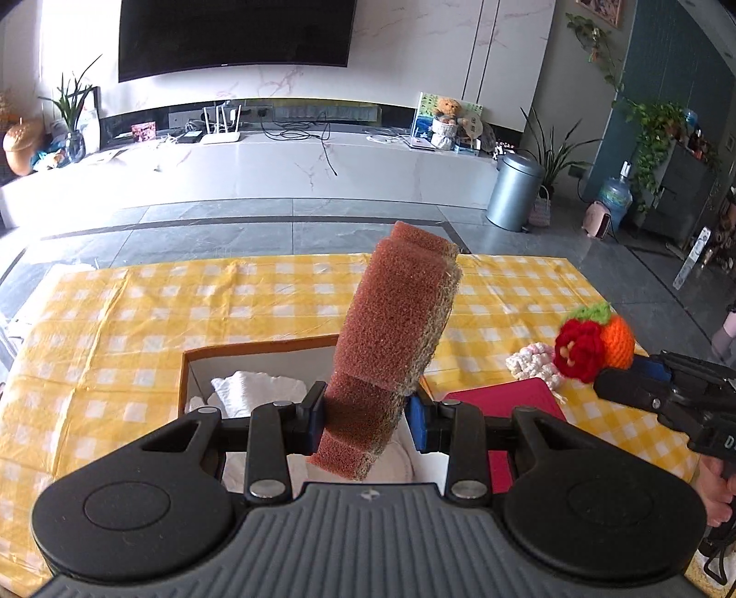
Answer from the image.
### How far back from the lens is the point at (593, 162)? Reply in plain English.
About 2.02m.

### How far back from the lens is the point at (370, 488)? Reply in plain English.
About 0.06m.

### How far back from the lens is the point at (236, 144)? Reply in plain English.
About 1.39m.

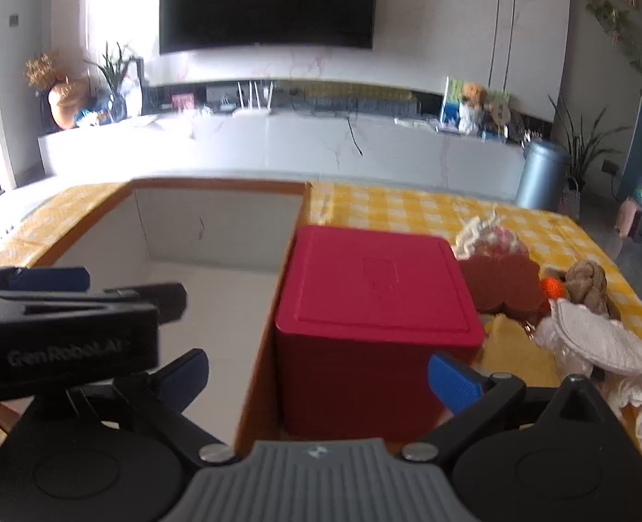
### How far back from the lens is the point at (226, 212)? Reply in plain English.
About 0.33m.

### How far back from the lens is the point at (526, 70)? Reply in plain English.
About 1.51m.

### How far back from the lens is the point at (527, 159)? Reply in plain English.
About 1.52m.

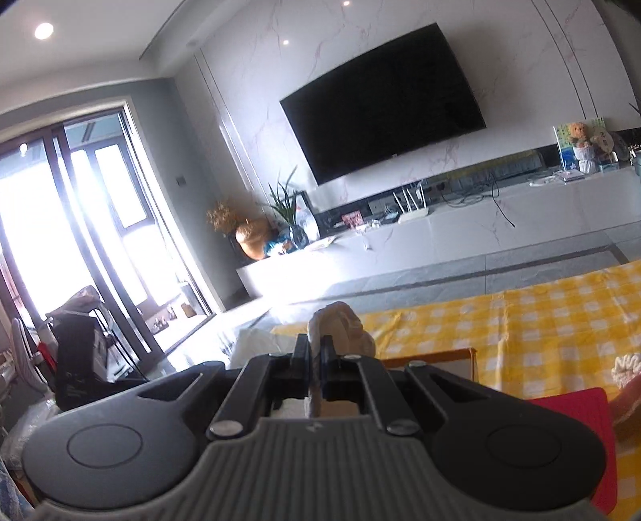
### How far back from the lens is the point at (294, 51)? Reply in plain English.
About 1.70m.

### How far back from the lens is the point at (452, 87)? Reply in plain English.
About 1.30m.

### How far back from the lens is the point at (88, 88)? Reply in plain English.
About 1.65m.

